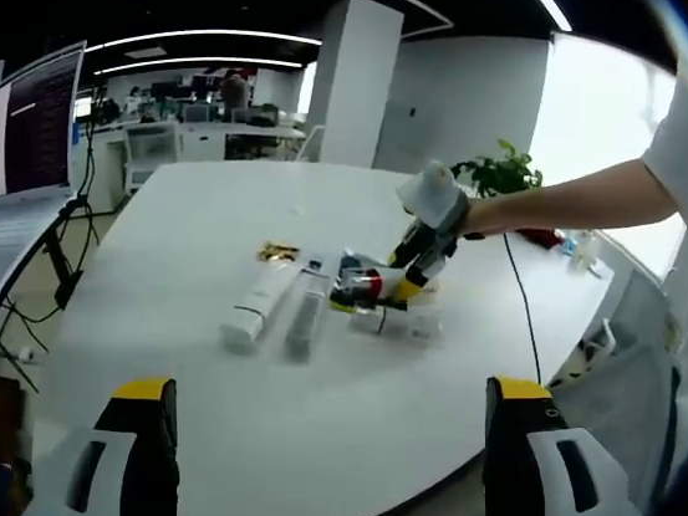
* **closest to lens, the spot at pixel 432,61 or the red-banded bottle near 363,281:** red-banded bottle near 363,281
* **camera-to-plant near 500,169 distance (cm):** 91.0
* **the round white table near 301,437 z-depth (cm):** 20.0
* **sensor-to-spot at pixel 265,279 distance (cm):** 36.7
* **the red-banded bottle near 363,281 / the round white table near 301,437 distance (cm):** 22.9
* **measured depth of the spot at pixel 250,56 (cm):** 454.0
